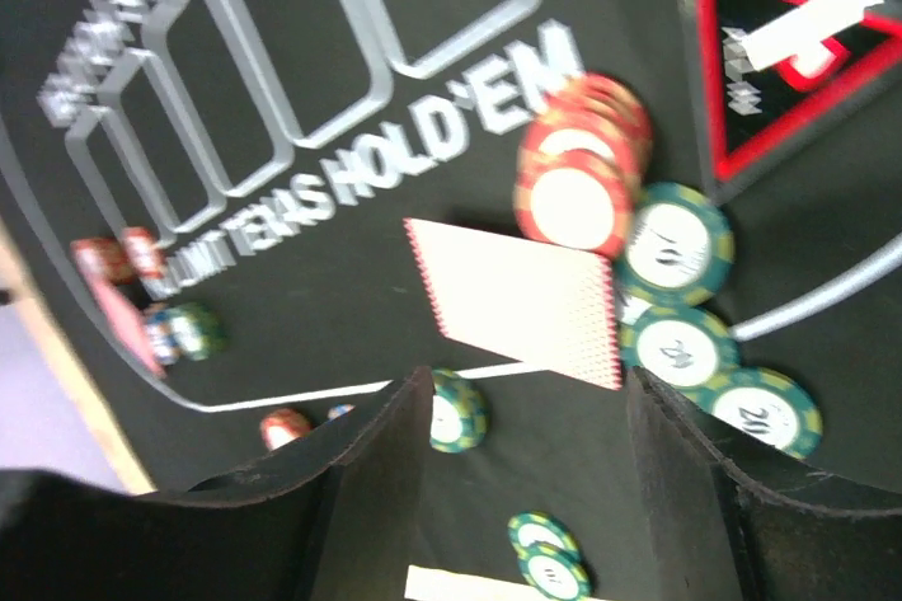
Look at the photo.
**Question:** From the camera's view, which way should the gripper move to reach the green chip at (750, 397): left or right?
**Answer:** Right.

**Question:** If your eyes travel down the frame, which of the red chip at (573, 202) or the green chip at (750, 397) is the final one they meet?
**Answer:** The green chip.

**Question:** Suppose this picture is shown in a mirrored, selfie-style preview. Does the red chip at (573, 202) appear on the right or left side of the green chip at (750, 397)?
**Answer:** Right.

